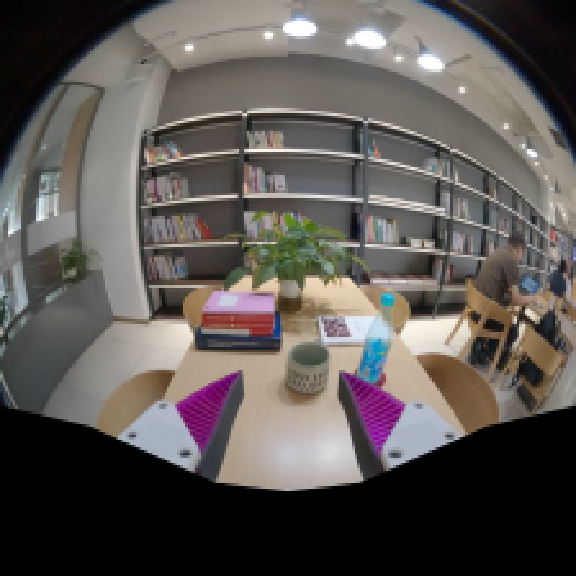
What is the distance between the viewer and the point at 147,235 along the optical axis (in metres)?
1.987

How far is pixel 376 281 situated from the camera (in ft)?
6.870

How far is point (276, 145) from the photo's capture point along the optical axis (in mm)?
1723

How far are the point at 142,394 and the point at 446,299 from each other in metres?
3.271

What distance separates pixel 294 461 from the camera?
308mm

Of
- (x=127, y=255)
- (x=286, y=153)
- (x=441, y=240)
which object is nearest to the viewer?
(x=286, y=153)

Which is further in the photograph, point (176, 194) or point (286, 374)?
point (176, 194)

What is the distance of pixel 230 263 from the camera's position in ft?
7.516

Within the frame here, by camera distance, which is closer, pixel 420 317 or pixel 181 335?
pixel 181 335

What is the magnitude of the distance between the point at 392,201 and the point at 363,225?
14.95 inches

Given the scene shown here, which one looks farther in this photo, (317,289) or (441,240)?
(441,240)

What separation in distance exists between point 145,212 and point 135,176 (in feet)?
1.422

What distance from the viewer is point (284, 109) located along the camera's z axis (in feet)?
4.869

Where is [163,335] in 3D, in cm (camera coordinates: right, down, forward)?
(-124.6, 47.9, 194.5)

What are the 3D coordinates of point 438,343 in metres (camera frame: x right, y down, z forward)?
(1.470, 0.551, 1.801)

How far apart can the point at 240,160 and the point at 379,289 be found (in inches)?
58.47

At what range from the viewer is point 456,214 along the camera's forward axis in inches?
76.76

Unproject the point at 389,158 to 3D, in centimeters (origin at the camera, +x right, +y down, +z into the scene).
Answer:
(105.2, -135.1, 189.3)

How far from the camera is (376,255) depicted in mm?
2286

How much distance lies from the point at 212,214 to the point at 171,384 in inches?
76.29

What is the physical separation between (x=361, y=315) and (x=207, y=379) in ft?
1.986

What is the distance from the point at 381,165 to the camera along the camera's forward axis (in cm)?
185.7

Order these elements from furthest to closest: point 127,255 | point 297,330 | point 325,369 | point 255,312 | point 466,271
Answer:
point 466,271 → point 127,255 → point 297,330 → point 255,312 → point 325,369
